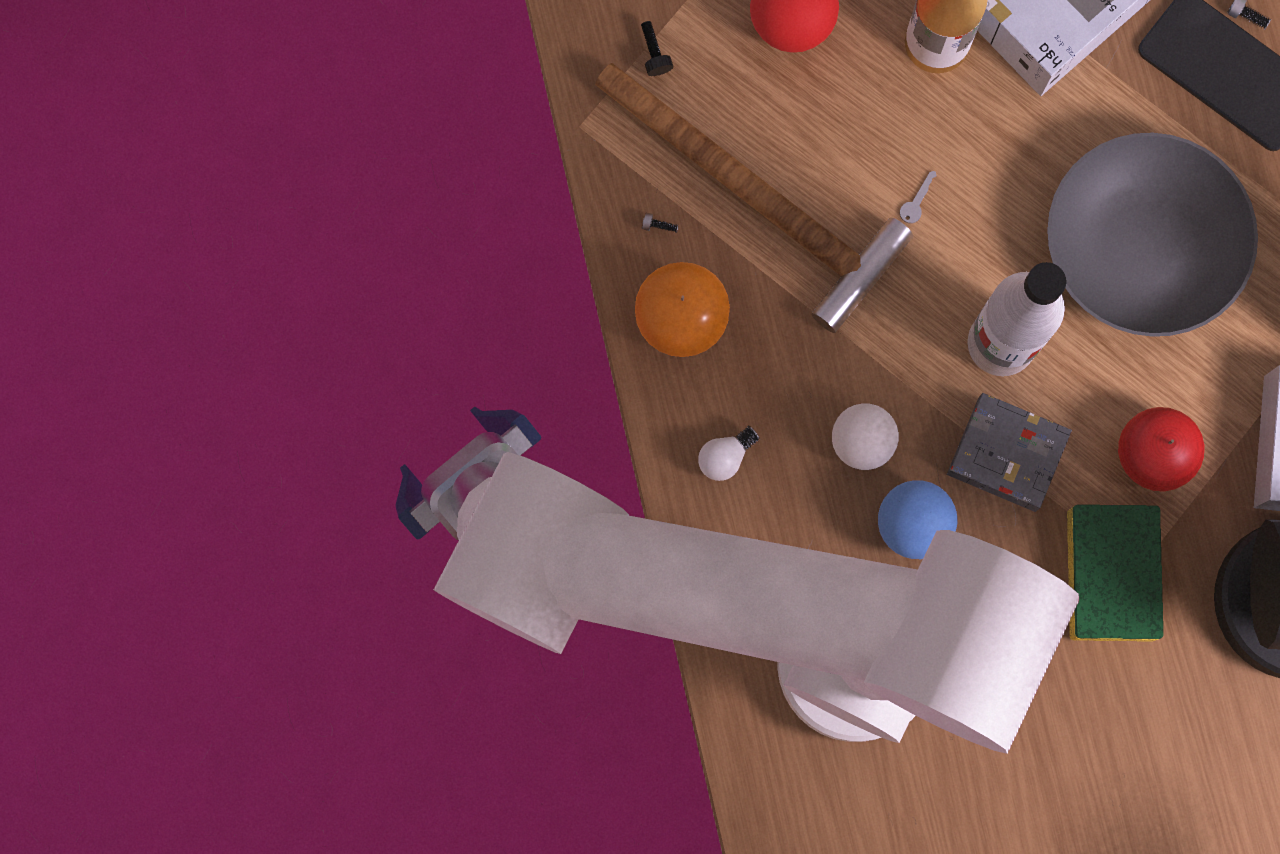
Query: I need to know which is nearer the camera, the spot at pixel (x=579, y=293) or the bolt seen at (x=658, y=224).
(A) the spot at pixel (x=579, y=293) (B) the bolt seen at (x=658, y=224)
Result: B
Query: Of the two, the spot at pixel (x=143, y=816) and the bulb seen at (x=726, y=454), which is closest to the camera?
(A) the bulb seen at (x=726, y=454) (B) the spot at pixel (x=143, y=816)
Result: A
Query: How much extra depth does the box seen at (x=1009, y=452) have over the spot at pixel (x=612, y=551)?
(A) 1.3 feet (B) 0.9 feet (C) 2.0 feet
Result: A
Query: Is the spot at pixel (x=1045, y=338) farther from the camera than the spot at pixel (x=474, y=731), or is it the other way around?
(A) the spot at pixel (x=474, y=731) (B) the spot at pixel (x=1045, y=338)
Result: A
Query: From where the camera stands, is the spot at pixel (x=1181, y=146) or the spot at pixel (x=362, y=301) closer?
(A) the spot at pixel (x=1181, y=146) (B) the spot at pixel (x=362, y=301)
Result: A
Query: Could you work out the distance between the bulb seen at (x=726, y=454) and the box seen at (x=1009, y=452)?
(A) 1.6 feet (B) 3.1 feet (C) 0.8 feet (D) 0.4 feet
Result: C
